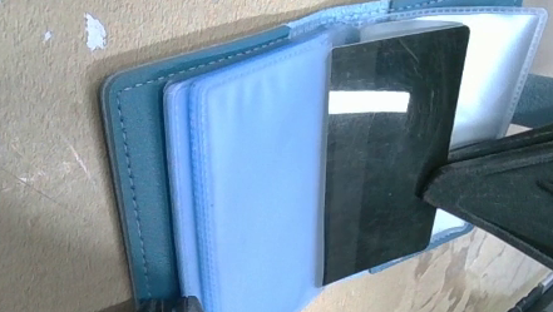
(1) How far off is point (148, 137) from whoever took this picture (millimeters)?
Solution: I'd say 126 millimetres.
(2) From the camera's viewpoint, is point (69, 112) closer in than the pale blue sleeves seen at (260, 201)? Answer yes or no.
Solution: yes
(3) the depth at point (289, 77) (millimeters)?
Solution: It's roughly 150 millimetres from the lens.
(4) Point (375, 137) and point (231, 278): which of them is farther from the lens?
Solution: It would be point (375, 137).
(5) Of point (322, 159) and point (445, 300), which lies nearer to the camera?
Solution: Pretty sure it's point (322, 159).
